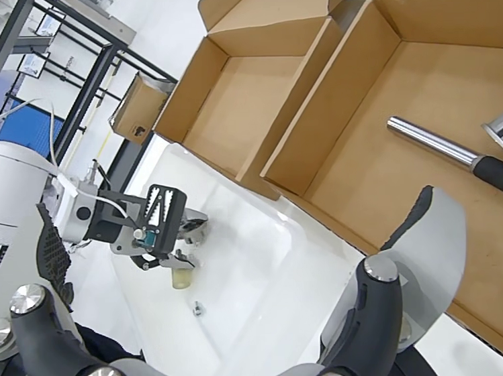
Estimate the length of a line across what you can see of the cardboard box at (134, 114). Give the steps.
Physical size ≈ 28.8 cm
Edges: (124, 136), (153, 79)
Size in pixels = √((153 - 124)² + (136 - 79)²) = 64 px
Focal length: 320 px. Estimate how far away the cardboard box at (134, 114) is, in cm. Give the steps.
Depth = focal length × physical size / size in pixels = 320 × 28.8 / 64 = 144.0 cm
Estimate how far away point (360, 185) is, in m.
0.315
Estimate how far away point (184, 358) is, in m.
0.415
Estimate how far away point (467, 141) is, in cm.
25.1
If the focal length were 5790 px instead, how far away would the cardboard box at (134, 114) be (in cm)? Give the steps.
Depth = focal length × physical size / size in pixels = 5790 × 28.8 / 64 = 2605.5 cm
